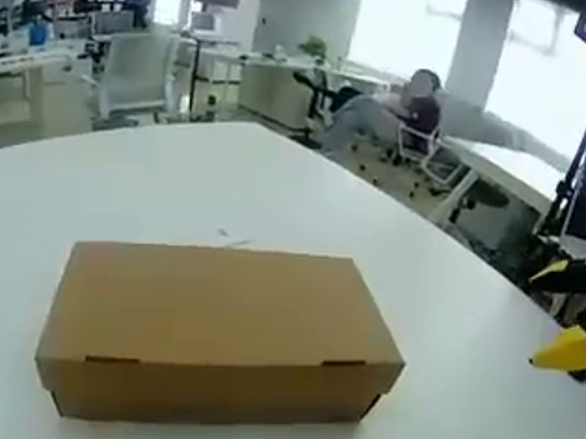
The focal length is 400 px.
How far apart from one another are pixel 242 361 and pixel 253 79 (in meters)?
4.852

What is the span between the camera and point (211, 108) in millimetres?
3997

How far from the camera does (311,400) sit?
12.52 inches

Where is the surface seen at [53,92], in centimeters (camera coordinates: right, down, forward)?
(-164.5, -102.2, 237.8)

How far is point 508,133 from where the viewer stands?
450.0 cm

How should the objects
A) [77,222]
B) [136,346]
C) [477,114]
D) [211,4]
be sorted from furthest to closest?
[477,114] > [211,4] > [77,222] > [136,346]

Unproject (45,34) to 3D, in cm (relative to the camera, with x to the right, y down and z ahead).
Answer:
(-309.3, -273.5, 416.6)

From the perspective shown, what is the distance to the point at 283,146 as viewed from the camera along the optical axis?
109.5 centimetres

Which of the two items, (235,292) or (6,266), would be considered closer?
(235,292)

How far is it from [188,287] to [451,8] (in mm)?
5909

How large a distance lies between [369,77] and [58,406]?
5.349m

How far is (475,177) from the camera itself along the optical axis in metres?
2.160

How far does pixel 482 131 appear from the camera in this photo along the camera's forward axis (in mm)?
4749

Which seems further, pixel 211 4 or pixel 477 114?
pixel 477 114

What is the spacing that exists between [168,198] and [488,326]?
57.9 cm

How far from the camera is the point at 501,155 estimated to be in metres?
2.452

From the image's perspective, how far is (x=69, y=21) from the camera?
4621 millimetres

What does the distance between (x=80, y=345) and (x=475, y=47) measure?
225.95 inches

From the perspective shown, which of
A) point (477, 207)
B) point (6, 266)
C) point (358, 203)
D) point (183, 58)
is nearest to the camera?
point (6, 266)

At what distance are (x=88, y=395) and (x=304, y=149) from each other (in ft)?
3.059

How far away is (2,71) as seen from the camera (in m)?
2.184

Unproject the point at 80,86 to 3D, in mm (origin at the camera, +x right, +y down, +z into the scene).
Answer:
(-1404, -1010, 2377)
